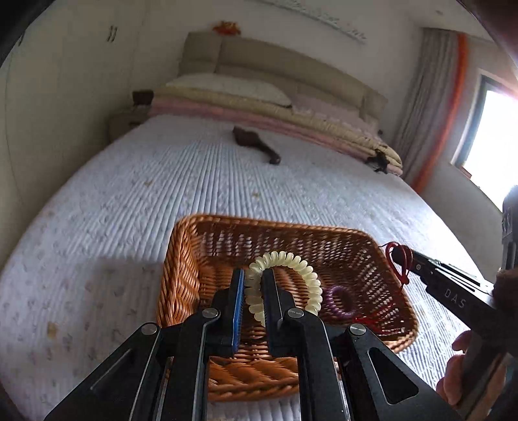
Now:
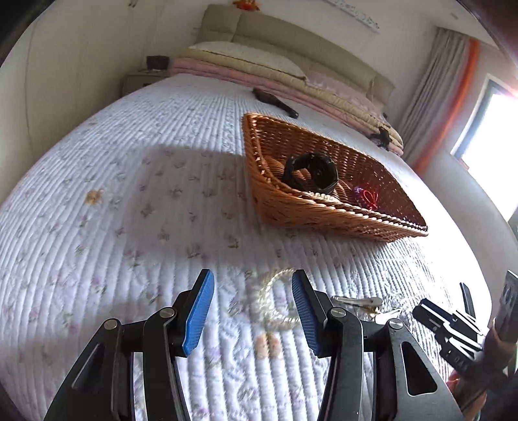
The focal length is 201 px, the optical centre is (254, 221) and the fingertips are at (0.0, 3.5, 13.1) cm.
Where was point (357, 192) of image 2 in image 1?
[329, 295]
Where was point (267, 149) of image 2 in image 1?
[216, 252]
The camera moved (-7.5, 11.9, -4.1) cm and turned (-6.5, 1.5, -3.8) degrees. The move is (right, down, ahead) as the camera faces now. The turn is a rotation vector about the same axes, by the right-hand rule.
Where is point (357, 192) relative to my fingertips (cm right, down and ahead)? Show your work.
Same point in image 1: (329, 295)
Lens distortion: too large to triangulate
Depth by eye ~ 26.9 cm
Right of the camera ~ 15.4 cm
Down from the camera ~ -4.3 cm
Offset = (right, down, depth) - fingertips = (15.4, -4.3, 26.9) - (0.0, 3.5, 13.1) = (15.4, -7.8, 13.8) cm
Between the fingers? no
